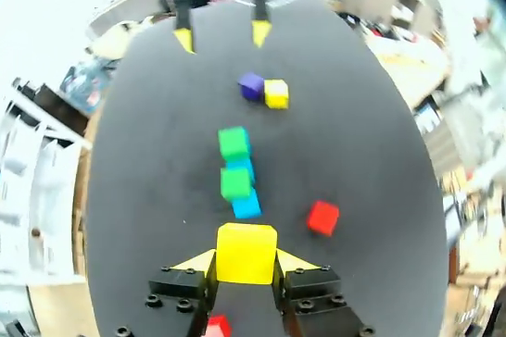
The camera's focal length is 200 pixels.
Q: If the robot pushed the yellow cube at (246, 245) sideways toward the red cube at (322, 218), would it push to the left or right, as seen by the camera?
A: Right.
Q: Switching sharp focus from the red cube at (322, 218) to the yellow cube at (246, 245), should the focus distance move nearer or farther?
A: Nearer.
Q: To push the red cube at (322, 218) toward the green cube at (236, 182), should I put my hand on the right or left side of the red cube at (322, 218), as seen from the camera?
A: Right.
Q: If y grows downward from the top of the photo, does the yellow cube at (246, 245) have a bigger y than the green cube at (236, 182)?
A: Yes.
